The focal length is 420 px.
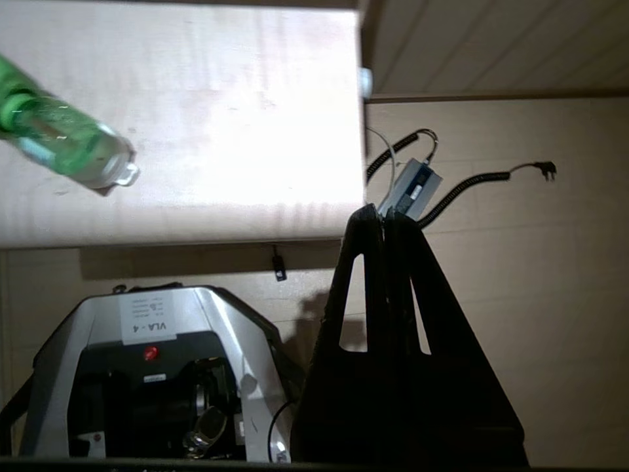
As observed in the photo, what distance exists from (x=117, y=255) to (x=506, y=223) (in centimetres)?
102.3

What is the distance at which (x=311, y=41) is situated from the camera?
0.395m

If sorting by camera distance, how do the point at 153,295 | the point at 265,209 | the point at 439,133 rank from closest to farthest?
the point at 265,209, the point at 153,295, the point at 439,133

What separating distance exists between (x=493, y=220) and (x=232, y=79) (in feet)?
3.100

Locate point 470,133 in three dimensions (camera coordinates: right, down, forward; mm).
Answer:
(424, -279, 1113)

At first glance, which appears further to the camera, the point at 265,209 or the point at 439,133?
the point at 439,133

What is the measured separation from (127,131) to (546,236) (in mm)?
1124

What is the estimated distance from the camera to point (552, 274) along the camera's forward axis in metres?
1.153

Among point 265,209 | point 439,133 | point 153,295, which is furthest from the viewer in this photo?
point 439,133

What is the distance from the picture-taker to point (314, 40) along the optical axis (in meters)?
0.395

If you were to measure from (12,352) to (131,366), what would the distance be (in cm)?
39.6

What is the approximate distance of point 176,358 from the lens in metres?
0.872

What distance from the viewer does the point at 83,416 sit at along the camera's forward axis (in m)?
0.856

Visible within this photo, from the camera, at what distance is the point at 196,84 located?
1.270 feet

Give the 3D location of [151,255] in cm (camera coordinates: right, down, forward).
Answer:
(-40.0, 4.8, 107.4)

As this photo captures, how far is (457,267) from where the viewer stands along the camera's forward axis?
114.6cm

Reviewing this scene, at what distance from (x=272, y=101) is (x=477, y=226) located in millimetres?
901

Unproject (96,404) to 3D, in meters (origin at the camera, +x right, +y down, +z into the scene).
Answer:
(-0.428, 0.332, 0.859)

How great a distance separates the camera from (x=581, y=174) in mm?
1133

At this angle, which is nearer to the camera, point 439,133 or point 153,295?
point 153,295

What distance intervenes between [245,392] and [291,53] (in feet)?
2.272

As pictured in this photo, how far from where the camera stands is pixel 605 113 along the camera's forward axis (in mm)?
1127

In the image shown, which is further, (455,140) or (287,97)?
(455,140)
